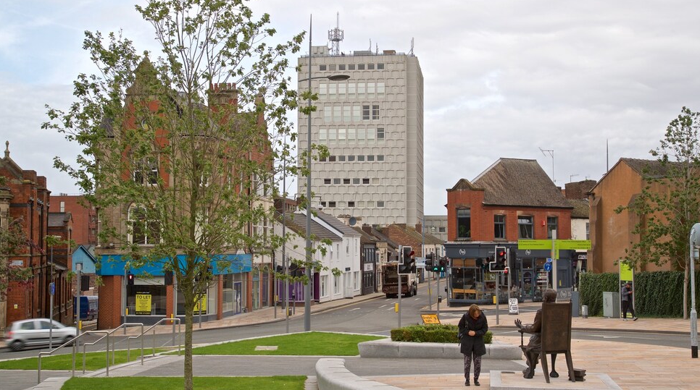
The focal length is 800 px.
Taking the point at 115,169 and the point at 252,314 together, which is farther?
the point at 252,314

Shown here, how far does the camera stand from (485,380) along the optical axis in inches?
643

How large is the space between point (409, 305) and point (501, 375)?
4582cm

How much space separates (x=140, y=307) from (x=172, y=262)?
32.4 meters

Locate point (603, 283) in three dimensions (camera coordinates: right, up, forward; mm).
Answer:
(13580, -4742, 42877)

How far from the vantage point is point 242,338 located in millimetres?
34709

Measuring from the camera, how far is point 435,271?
129 ft

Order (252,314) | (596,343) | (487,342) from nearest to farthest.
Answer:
(487,342)
(596,343)
(252,314)

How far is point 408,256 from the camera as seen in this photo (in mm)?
32113

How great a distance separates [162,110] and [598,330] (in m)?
25.1

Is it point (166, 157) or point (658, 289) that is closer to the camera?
point (166, 157)

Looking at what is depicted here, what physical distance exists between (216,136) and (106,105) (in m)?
2.12

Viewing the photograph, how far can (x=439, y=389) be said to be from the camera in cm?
1489

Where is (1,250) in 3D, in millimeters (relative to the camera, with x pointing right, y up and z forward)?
(-14797, -2366, 33567)

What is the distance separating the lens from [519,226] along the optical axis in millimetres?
59194

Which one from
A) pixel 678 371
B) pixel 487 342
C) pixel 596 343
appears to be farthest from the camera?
pixel 596 343

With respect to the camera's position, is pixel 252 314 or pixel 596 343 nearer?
pixel 596 343

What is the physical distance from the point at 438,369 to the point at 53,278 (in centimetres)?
3987

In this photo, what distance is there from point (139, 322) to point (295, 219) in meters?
22.5

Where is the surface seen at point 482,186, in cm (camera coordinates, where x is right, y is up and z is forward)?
(964, 63, 5824)

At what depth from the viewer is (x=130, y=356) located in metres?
25.0

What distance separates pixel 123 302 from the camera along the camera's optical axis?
148 ft

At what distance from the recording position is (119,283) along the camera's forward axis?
1799 inches
